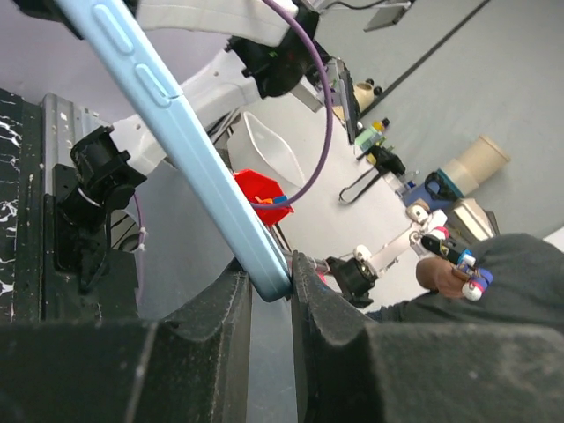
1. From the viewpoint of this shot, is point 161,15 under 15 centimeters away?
no
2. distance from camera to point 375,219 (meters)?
About 2.332 meters from the camera.
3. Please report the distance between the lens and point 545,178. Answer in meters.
Its depth is about 2.076 meters.
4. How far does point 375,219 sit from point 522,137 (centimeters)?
About 105.9 centimeters, straight-line.
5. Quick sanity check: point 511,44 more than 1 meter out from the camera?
yes
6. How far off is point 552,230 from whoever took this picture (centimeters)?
About 200.3 centimeters.
